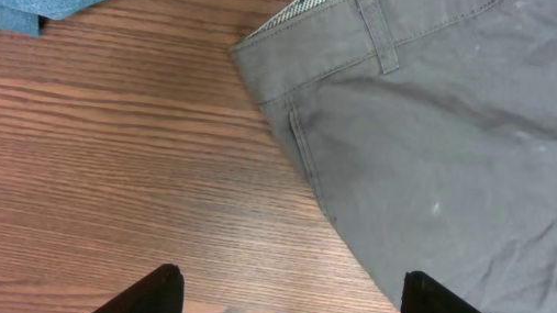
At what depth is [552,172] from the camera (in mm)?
233

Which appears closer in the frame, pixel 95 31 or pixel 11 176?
pixel 95 31

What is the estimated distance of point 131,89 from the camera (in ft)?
0.769

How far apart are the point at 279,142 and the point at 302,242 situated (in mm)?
79

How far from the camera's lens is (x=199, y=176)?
25.1 cm

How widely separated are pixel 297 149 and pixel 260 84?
4.9cm

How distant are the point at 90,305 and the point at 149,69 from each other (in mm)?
203

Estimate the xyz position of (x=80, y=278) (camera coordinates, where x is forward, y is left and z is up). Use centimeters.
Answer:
(28.8, 15.6, -9.7)

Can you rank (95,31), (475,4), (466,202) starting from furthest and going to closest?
(466,202)
(95,31)
(475,4)

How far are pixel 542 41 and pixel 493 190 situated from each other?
99 mm

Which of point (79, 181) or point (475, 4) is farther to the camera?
point (79, 181)

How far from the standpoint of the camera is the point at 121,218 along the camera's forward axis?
26.7 centimetres

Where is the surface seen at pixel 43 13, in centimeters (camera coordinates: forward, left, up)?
(19.2, 12.3, 7.5)

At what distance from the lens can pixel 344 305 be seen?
0.280m

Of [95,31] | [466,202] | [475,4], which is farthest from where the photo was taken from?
[466,202]

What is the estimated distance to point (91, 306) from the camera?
297 mm

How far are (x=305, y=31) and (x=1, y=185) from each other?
0.793ft

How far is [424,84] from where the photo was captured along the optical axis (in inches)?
8.65

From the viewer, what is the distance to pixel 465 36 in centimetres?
20.9

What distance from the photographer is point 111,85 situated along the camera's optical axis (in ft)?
0.768

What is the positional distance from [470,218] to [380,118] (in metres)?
0.101

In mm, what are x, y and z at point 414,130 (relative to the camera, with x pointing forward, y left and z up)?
(230, -89, 17)
